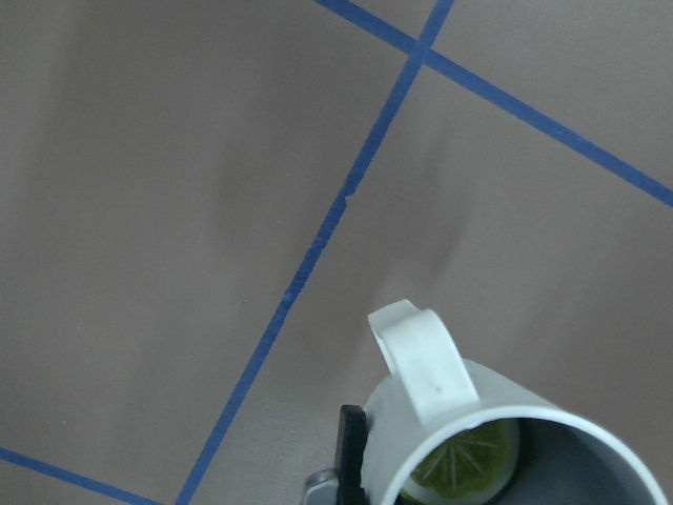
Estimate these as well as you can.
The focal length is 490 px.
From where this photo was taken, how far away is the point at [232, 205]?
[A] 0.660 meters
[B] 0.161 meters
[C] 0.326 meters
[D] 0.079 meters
[C]

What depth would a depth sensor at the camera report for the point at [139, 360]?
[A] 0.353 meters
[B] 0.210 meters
[A]

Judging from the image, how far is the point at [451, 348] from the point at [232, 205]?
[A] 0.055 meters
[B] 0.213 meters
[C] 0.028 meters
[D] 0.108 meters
[B]

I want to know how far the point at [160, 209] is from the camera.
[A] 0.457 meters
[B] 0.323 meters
[B]

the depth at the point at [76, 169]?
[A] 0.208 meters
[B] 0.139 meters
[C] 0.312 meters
[C]

